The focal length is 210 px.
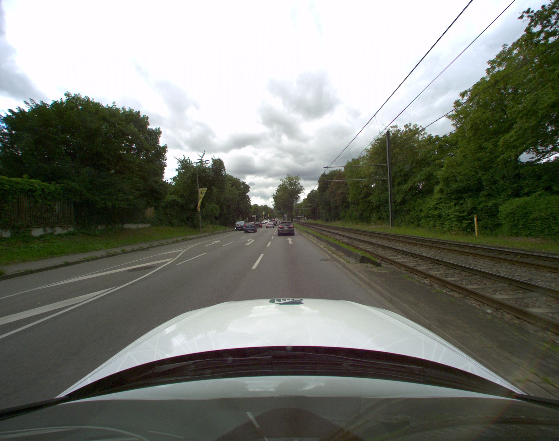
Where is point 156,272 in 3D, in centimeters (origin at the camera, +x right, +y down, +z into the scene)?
(-401, 167, 660)

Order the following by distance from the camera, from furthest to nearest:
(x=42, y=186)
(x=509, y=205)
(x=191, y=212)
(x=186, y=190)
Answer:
(x=191, y=212)
(x=186, y=190)
(x=42, y=186)
(x=509, y=205)

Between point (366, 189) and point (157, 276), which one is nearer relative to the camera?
point (157, 276)

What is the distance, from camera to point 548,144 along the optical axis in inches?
541

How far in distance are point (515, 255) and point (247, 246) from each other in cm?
1208

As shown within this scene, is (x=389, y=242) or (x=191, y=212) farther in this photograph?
(x=191, y=212)

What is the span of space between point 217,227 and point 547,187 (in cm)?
4473

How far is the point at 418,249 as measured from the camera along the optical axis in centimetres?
1019

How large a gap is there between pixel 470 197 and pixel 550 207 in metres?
4.96

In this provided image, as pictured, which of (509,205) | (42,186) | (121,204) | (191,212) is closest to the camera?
(509,205)

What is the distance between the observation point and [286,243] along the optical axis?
47.1 ft

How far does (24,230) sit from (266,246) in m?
14.1

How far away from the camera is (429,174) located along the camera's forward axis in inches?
825

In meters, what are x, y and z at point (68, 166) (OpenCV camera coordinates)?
(-15.01, -3.63, 14.60)

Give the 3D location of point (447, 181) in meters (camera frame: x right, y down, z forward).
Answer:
(13.20, -2.99, 16.84)

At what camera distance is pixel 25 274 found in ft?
25.7

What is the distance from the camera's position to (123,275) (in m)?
6.56

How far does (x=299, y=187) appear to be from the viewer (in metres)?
66.6

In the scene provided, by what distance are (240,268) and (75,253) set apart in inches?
479

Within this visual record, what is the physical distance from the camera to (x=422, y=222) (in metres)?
19.7

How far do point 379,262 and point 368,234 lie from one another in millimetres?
13462

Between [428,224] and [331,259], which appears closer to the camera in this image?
[331,259]

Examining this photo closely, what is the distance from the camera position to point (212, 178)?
35.1 m
